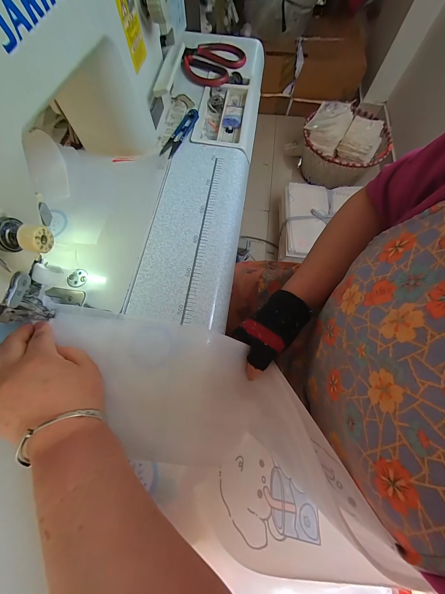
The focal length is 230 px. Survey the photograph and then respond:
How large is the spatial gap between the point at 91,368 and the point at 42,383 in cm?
4.0

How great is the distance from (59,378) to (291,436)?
10.06 inches

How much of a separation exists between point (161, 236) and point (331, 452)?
1.020ft

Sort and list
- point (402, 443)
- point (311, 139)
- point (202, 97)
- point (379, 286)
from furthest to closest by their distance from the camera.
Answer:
point (311, 139) > point (202, 97) > point (379, 286) > point (402, 443)

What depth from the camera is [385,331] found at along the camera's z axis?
17.6 cm

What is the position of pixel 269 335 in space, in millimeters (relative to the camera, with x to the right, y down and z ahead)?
(57, 47, 280)

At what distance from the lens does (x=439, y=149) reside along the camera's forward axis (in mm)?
235

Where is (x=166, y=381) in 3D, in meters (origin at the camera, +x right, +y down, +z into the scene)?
(-0.061, 0.092, 0.249)

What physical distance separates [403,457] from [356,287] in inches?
5.38

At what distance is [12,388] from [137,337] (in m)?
0.109

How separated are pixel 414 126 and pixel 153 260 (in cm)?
179.1

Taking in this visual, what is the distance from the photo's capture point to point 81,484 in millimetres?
165

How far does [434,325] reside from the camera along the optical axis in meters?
0.150

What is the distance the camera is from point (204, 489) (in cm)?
22.4

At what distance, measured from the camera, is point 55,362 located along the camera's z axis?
0.212m

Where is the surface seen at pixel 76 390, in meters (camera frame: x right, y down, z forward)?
(-0.132, 0.084, 0.207)

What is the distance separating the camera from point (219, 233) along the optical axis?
31.7 centimetres

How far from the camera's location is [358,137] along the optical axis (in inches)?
44.20

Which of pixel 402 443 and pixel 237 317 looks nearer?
pixel 402 443

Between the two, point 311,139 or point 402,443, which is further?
point 311,139

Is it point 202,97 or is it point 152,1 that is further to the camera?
point 202,97

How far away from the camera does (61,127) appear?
37.8cm

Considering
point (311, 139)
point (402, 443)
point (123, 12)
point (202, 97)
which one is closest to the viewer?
point (402, 443)
